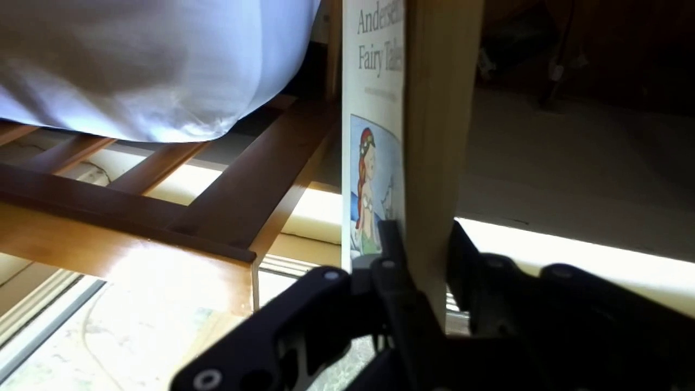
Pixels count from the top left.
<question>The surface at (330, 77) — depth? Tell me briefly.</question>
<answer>It's roughly 0.612 m from the lens.</answer>
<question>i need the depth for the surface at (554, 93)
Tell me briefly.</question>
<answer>1.009 m.</answer>
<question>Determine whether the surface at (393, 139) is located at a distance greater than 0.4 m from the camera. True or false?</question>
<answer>false</answer>
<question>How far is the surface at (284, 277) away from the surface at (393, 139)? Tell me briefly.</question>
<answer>Best guess: 0.421 m.</answer>
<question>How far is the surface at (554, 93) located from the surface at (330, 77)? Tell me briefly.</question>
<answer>They're about 0.680 m apart.</answer>
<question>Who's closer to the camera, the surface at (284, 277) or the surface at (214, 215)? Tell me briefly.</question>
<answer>That would be the surface at (214, 215).</answer>
